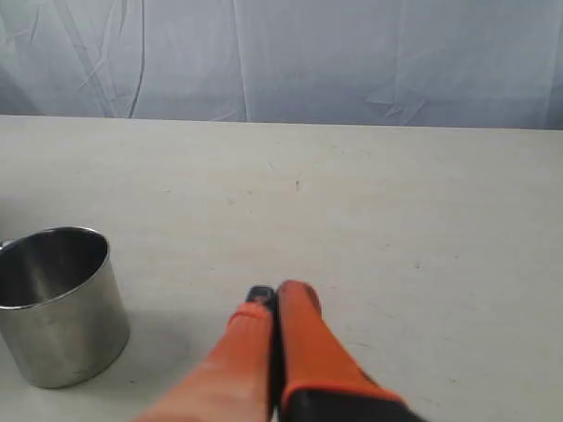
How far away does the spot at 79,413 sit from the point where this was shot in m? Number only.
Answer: 0.307
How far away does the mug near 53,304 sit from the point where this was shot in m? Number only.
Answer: 0.280
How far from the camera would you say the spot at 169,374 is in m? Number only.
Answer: 0.328
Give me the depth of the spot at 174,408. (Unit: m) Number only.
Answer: 0.065
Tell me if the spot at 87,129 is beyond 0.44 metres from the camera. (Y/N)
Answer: Y
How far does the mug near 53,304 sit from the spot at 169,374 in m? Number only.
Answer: 0.096
